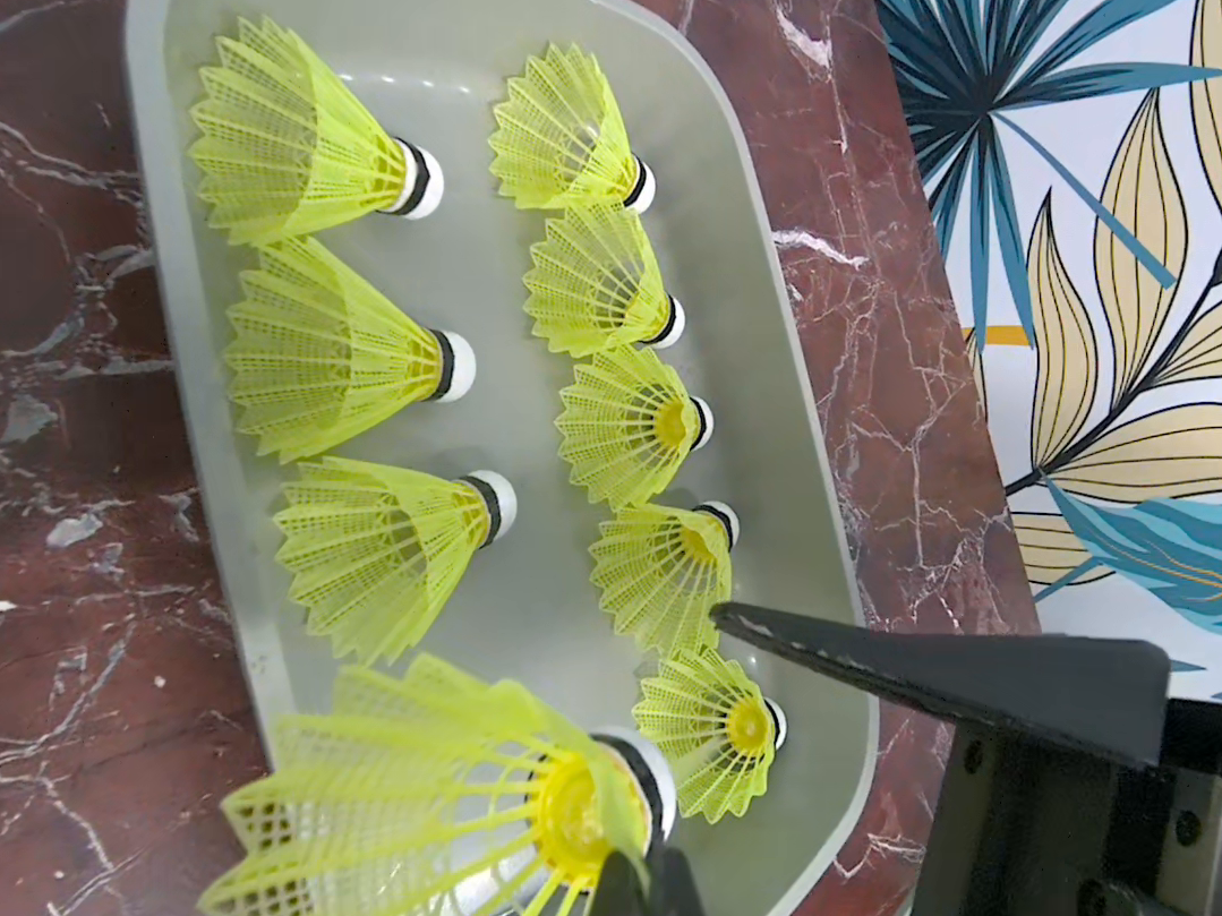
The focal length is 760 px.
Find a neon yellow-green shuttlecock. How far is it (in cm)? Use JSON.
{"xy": [564, 161], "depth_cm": 33.0}
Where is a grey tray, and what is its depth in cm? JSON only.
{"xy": [420, 10], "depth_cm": 28.5}
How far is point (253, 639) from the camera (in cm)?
18.8
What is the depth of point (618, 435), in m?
0.337
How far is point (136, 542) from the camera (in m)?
0.228
